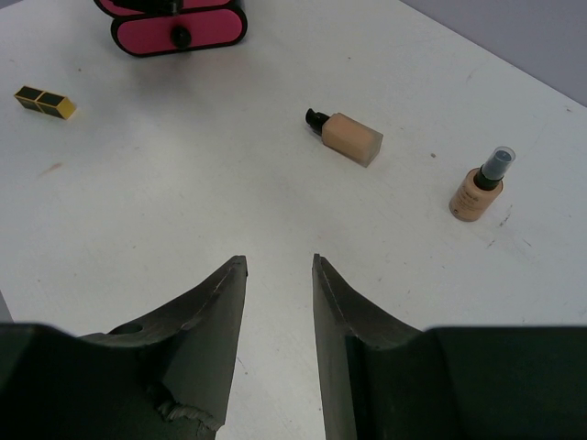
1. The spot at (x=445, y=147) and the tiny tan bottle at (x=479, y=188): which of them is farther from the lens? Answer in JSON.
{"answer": "spot at (x=445, y=147)"}
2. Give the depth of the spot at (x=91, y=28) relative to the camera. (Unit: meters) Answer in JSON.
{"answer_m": 0.591}
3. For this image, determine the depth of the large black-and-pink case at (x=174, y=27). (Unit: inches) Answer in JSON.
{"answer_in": 20.1}
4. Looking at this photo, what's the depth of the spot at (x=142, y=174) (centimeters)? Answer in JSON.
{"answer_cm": 44.2}
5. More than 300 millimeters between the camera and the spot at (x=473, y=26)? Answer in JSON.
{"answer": true}
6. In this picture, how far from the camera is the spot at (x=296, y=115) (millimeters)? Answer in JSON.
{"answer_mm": 482}
